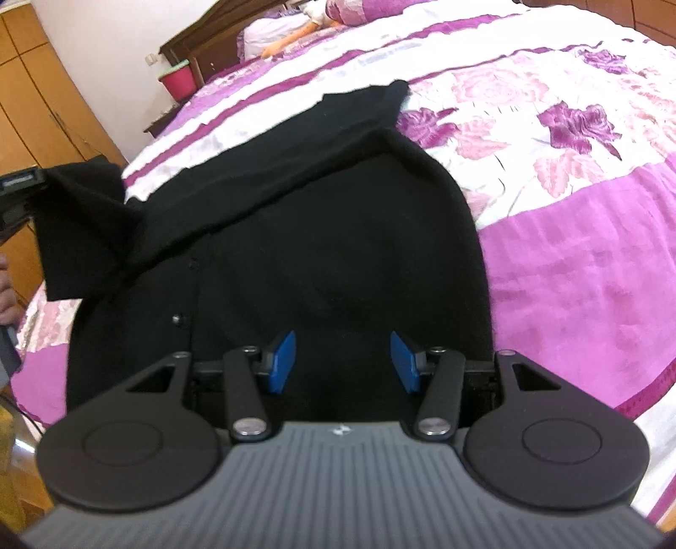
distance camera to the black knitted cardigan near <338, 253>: 8 inches
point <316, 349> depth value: 7 inches
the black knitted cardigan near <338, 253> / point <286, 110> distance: 14 inches
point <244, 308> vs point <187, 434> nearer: Point <187, 434>
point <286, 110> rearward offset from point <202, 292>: 8 inches
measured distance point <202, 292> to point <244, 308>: 2 inches
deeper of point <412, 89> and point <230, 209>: Point <412, 89>
